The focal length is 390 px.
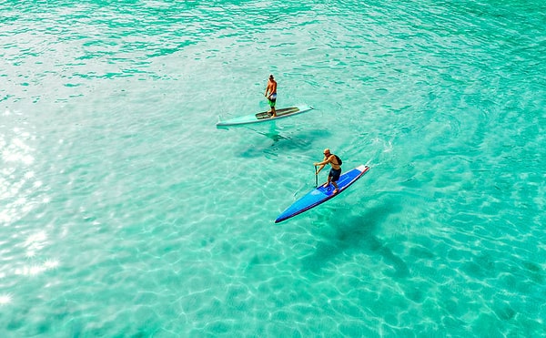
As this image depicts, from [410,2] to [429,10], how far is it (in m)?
3.30

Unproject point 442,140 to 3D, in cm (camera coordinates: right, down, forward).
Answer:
(812, -135, 1869)

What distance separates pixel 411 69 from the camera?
25953 millimetres

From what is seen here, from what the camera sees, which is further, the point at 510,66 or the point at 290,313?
the point at 510,66

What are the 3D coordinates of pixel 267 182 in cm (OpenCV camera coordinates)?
(-21, 57, 1645)

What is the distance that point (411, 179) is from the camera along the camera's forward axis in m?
16.3

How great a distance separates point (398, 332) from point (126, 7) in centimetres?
3919

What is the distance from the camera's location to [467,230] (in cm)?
1382

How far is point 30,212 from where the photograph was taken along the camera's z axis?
15.0 metres

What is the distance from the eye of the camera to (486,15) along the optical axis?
3466 cm

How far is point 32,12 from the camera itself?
123ft

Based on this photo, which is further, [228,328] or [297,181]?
[297,181]

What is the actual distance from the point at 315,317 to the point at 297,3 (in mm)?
35934

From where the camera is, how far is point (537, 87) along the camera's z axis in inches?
912

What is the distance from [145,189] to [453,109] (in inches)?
646

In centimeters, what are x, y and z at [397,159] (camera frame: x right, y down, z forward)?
(556, -41, 1748)

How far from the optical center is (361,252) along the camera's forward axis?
13078 millimetres

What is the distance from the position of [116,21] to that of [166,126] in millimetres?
20050

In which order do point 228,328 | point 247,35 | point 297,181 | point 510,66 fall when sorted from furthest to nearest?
point 247,35
point 510,66
point 297,181
point 228,328

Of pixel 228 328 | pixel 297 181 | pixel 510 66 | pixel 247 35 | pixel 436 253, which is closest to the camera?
pixel 228 328

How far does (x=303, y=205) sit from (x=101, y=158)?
32.3ft

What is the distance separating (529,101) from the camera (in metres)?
21.7
